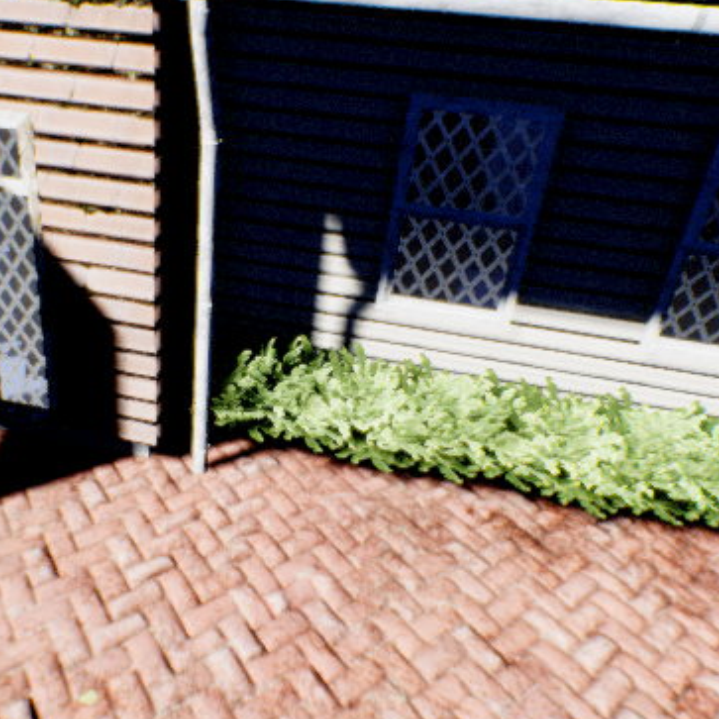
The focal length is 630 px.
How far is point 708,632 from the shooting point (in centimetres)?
403

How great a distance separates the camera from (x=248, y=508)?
4438 mm

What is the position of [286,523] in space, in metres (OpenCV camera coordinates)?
(-0.53, 1.15, 4.35)

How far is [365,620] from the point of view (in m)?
3.68

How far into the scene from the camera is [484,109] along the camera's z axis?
4.54 meters

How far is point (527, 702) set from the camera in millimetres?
3369

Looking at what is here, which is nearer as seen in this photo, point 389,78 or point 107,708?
point 107,708

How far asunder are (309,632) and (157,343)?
217 cm

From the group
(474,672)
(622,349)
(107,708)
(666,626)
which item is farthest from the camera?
(622,349)

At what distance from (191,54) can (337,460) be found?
3.14 metres

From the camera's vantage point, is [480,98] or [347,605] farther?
[480,98]

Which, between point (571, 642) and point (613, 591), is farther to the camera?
point (613, 591)

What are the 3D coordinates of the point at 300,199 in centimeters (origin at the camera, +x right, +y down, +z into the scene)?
(-49, -124, 494)

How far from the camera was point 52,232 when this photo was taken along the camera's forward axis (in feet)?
13.3

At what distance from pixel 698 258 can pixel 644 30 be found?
8.60ft

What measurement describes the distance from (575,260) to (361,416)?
194 cm

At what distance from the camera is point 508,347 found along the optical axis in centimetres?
525

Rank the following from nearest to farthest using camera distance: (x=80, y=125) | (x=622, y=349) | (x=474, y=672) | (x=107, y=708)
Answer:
(x=107, y=708) → (x=474, y=672) → (x=80, y=125) → (x=622, y=349)

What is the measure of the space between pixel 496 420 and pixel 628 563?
4.20ft

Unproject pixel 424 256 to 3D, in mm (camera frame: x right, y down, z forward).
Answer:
(516, -857, 5494)

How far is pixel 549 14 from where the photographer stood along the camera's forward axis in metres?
3.08

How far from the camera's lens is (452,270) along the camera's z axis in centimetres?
542

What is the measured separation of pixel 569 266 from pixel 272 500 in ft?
9.14
